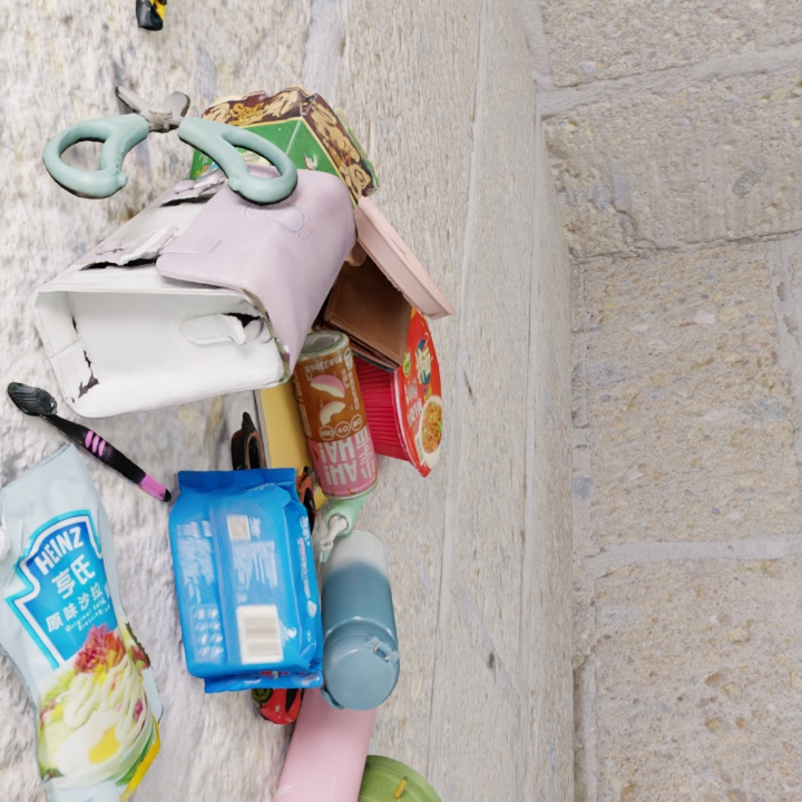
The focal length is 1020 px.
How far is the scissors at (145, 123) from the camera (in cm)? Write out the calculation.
Edge pixels: (42, 158), (295, 166)
Real size across the line of sight ≈ 15.5 cm
Size in the image = √((295 - 42)² + (166 - 158)²) = 253 px
Distance = focal length × real size / size in the image = 1020 × 15.5 / 253 = 62.5 cm
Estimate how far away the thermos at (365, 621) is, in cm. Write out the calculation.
Edge pixels: (357, 531), (362, 710)
Real size across the line of sight ≈ 15.2 cm
Size in the image = √((362 - 357)² + (710 - 531)²) = 179 px
Distance = focal length × real size / size in the image = 1020 × 15.2 / 179 = 86.6 cm
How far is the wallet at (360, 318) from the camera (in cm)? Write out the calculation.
Edge pixels: (320, 310), (405, 352)
Real size across the line of sight ≈ 9.6 cm
Size in the image = √((405 - 320)² + (352 - 310)²) = 95 px
Distance = focal length × real size / size in the image = 1020 × 9.6 / 95 = 103.1 cm
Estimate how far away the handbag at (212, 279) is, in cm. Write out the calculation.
Edge pixels: (35, 294), (328, 294)
Real size across the line of sight ≈ 18.0 cm
Size in the image = 328 - 35 = 293 px
Distance = focal length × real size / size in the image = 1020 × 18.0 / 293 = 62.7 cm
